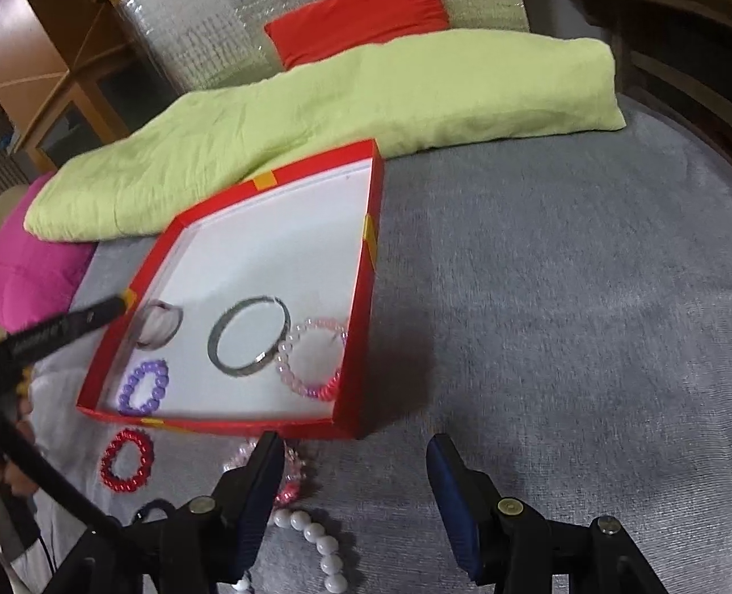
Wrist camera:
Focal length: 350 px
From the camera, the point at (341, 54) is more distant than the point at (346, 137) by 53 millimetres.
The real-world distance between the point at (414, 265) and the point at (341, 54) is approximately 342 millimetres.
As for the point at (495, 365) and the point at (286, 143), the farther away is the point at (286, 143).
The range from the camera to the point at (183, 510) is 63 millimetres.
